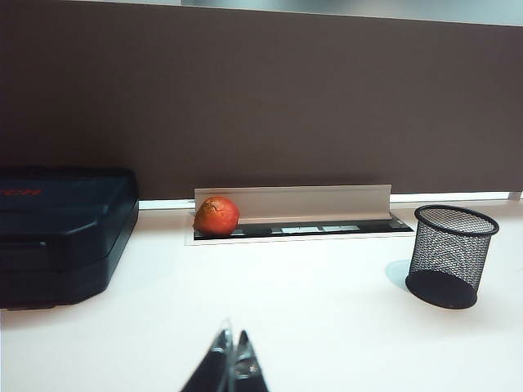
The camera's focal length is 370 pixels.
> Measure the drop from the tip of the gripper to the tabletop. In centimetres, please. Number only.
19.1
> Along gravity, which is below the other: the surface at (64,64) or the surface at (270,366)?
surface at (270,366)
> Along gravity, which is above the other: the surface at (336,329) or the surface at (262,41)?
surface at (262,41)
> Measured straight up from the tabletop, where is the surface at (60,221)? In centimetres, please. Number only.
8.9
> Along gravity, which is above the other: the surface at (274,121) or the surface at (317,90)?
surface at (317,90)
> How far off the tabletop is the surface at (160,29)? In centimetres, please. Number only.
30.8
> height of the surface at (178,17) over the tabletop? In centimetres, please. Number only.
32.6
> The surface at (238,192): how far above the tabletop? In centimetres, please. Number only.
4.7
